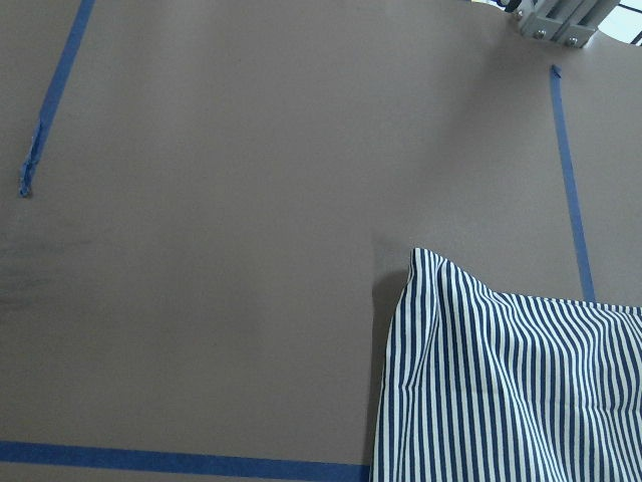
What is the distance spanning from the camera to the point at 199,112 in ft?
1.12

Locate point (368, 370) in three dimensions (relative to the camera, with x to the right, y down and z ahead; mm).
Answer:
(30, 80, 294)

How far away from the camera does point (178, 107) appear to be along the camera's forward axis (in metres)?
0.34

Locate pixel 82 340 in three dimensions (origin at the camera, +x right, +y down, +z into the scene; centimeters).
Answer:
(-13.8, 5.6, 26.9)

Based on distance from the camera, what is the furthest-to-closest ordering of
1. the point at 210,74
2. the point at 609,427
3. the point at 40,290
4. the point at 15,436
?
1. the point at 210,74
2. the point at 609,427
3. the point at 40,290
4. the point at 15,436

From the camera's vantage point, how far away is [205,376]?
27.4 centimetres

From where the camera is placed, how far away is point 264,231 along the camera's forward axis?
1.035 feet

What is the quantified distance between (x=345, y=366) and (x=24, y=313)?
19.1cm

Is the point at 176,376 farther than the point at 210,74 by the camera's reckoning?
No

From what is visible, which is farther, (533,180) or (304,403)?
(533,180)

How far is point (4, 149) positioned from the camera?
303 millimetres

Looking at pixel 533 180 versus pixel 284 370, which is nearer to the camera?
pixel 284 370

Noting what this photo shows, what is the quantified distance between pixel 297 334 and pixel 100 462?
12.7cm

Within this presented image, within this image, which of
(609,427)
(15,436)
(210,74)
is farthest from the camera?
(210,74)

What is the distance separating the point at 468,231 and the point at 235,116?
0.632 feet

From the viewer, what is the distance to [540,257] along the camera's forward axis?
348 millimetres

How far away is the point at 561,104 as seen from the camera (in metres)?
0.41

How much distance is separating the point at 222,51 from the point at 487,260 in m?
0.26

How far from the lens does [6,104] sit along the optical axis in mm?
315

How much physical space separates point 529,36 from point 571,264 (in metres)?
0.23

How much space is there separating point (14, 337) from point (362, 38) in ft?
1.11

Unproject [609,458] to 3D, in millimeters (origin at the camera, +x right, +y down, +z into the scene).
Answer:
(184, 137, 297)

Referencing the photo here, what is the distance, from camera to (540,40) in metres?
0.44
